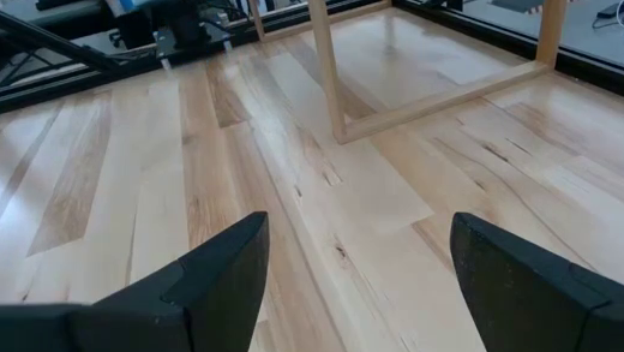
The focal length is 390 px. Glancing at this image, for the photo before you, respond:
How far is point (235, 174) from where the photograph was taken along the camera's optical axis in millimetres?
370

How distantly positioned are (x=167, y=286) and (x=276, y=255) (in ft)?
0.709

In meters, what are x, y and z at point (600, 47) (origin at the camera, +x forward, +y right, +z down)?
(2.452, 1.905, -0.848)

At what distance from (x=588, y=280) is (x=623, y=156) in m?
0.294

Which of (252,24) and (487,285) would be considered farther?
(252,24)

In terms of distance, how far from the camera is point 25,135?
0.548 m

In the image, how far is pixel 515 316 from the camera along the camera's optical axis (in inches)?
2.96

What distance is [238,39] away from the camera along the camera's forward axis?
694mm

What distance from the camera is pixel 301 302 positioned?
0.243 m

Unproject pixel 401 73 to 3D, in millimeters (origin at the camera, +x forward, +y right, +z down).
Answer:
(479, 112, -128)

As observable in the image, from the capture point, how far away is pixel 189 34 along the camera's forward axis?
0.679 meters

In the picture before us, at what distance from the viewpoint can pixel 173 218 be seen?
33.7 cm

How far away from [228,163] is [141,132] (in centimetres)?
16.8

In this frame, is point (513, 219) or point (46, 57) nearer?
point (513, 219)

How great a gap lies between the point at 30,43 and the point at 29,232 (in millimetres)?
452

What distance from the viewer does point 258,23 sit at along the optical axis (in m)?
0.673

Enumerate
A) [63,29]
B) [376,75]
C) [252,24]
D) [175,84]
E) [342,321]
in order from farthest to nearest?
[63,29] → [252,24] → [175,84] → [376,75] → [342,321]

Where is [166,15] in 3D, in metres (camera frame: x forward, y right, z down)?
(0.659, -0.249, -0.275)

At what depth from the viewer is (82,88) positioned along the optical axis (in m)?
0.661

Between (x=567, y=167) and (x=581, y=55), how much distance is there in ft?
0.572

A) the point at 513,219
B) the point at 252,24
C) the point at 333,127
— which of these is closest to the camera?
the point at 513,219

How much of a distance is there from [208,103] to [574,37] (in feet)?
9.929

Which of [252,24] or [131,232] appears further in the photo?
[252,24]
